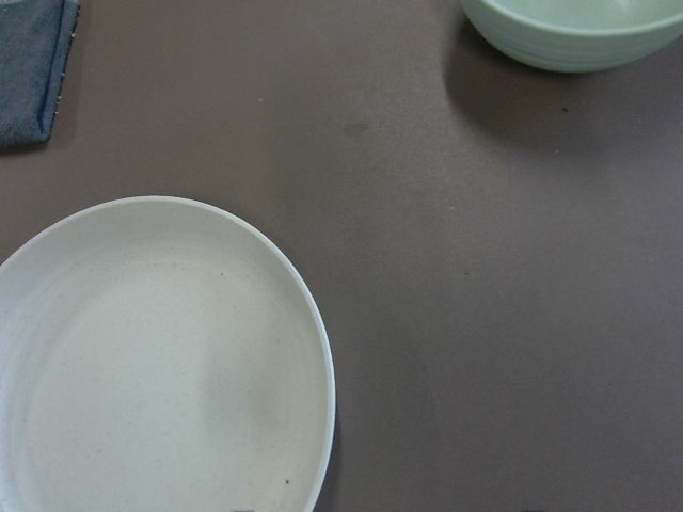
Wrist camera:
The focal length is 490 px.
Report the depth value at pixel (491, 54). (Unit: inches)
~10.6in

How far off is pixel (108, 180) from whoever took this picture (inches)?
~11.3in

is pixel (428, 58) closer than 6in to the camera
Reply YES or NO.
NO

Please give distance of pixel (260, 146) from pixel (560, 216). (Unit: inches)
~6.3in

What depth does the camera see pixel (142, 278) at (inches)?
~10.2in

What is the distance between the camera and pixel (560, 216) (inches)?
~9.2in

